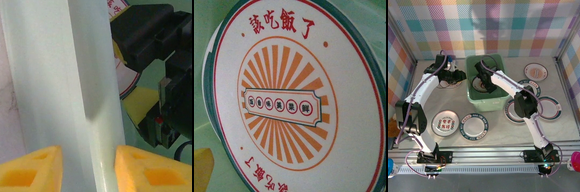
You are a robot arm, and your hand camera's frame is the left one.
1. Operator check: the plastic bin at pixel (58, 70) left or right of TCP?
left
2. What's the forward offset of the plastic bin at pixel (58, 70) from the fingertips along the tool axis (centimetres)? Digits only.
6.4
